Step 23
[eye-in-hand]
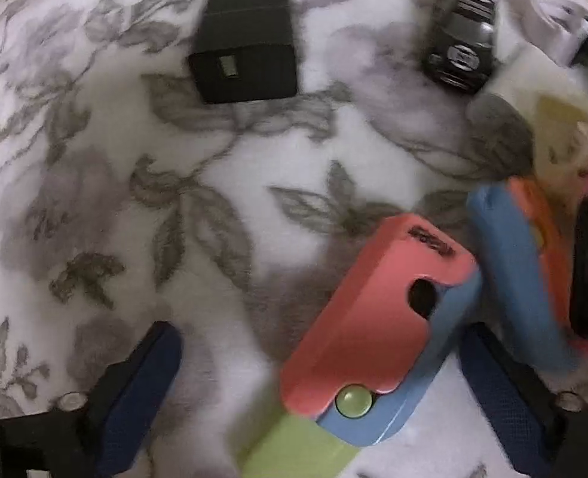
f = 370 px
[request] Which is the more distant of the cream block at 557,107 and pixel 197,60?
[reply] Pixel 197,60.
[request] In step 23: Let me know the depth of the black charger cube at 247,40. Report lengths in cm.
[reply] 11.7 cm.
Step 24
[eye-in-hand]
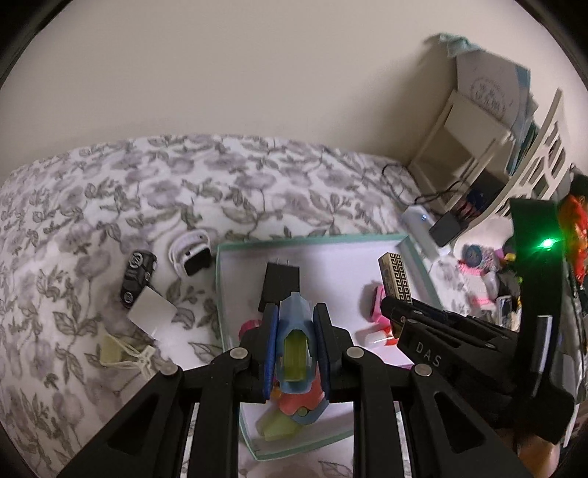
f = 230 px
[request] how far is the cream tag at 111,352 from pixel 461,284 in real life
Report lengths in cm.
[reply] 56.6 cm.
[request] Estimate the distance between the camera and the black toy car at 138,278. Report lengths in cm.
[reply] 20.6 cm.
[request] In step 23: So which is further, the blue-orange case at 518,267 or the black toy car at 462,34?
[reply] The black toy car.
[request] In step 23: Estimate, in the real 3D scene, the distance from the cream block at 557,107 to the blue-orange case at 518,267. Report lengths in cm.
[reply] 5.6 cm.
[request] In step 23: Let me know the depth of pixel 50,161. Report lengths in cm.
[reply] 14.0 cm.
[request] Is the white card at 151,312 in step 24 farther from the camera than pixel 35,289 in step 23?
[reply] Yes.
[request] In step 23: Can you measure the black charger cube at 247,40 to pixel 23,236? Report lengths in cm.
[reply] 12.6 cm.
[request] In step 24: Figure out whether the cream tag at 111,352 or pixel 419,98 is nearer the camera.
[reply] The cream tag at 111,352.
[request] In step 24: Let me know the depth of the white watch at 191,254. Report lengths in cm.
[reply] 22.9 cm.
